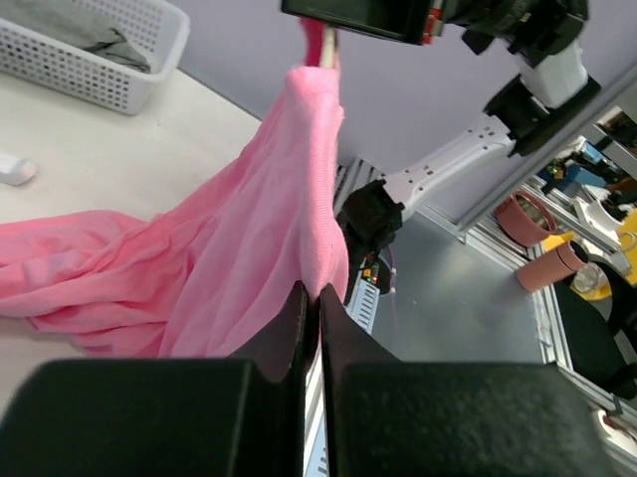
[INFO] the point at x=80, y=422 distance from the point at x=393, y=244 (inches): 29.1
[INFO] the point at x=188, y=221 depth (inches): 17.4
[INFO] nearer of the point at x=80, y=422 and the point at x=393, y=244: point at x=80, y=422
[INFO] depth of the point at x=7, y=382 (inches): 13.9
[INFO] distance camera to the point at x=139, y=193 (inches): 21.6
